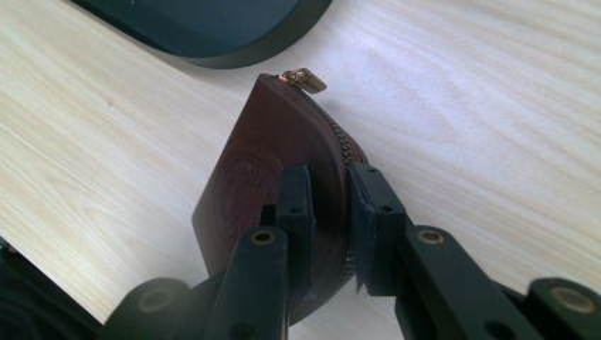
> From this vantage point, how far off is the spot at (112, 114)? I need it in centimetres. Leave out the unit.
21.3
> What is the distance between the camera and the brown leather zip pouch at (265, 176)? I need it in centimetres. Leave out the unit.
12.7
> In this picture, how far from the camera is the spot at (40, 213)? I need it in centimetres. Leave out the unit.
23.8
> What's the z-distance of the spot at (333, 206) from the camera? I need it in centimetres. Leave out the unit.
10.0
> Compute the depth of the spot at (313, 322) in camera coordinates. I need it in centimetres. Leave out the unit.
18.7
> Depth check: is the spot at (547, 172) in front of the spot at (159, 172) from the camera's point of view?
yes
